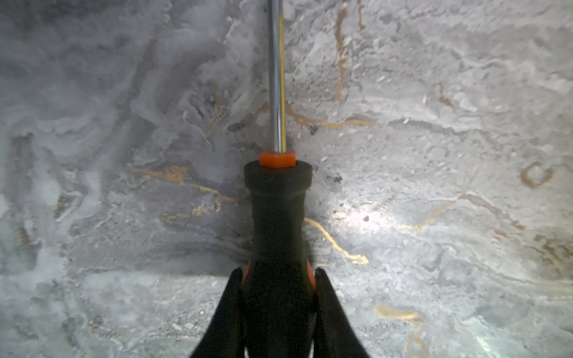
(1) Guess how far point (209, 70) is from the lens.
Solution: That's 2.9 in.
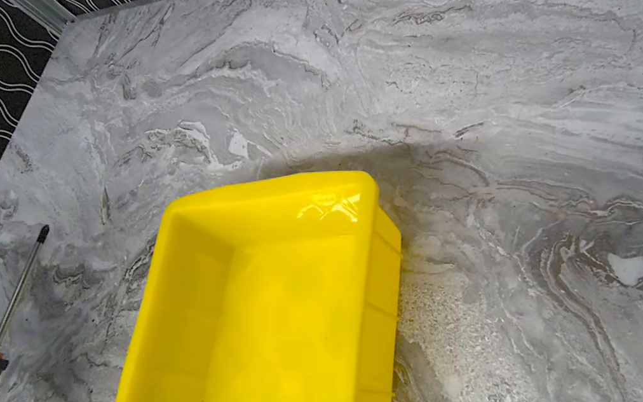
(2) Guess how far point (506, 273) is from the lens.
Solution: That's 10.5 in.
